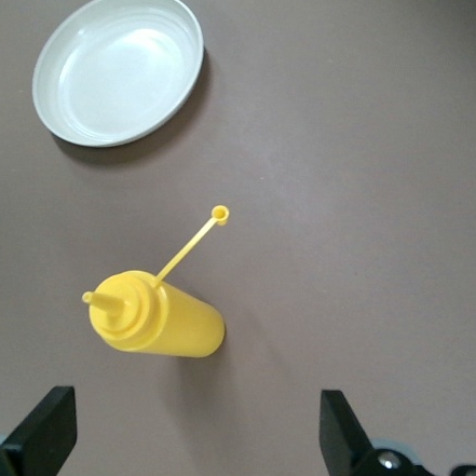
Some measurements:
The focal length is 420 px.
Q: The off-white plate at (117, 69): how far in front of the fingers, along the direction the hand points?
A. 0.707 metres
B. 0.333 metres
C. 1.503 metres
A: B
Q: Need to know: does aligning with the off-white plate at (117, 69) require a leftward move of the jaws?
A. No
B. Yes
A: B
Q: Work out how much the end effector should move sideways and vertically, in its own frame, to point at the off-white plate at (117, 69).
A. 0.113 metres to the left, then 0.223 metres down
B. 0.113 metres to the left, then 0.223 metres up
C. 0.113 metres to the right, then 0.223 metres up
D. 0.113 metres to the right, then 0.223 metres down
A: B
